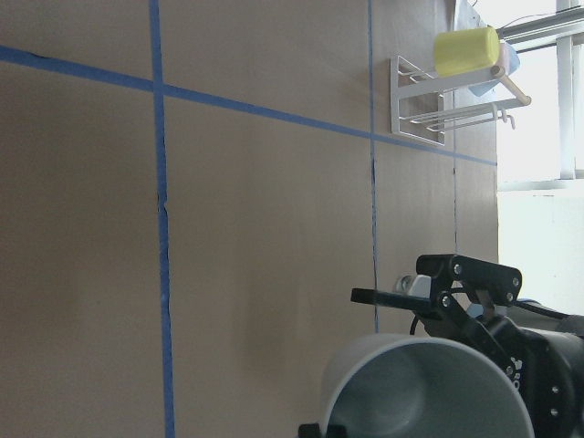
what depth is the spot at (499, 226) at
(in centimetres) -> ~132.8 centimetres.
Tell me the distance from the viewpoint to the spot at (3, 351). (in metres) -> ~0.280 metres.
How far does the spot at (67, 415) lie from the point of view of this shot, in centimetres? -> ~31.2 centimetres.
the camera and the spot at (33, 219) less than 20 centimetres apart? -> No.
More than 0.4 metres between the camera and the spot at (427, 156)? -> Yes.
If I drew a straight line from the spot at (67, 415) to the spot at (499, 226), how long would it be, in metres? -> ~1.308 metres.
